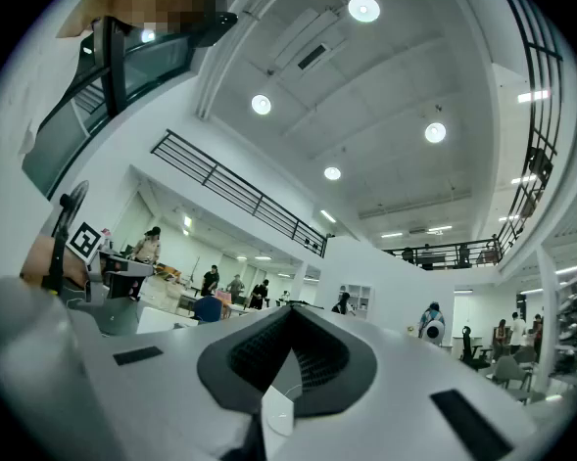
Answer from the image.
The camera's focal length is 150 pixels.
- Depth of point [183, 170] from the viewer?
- 3302 mm
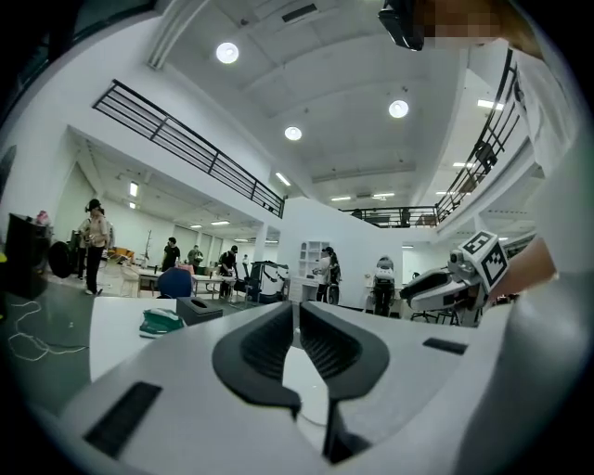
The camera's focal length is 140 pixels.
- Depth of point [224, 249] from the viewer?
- 5686 mm
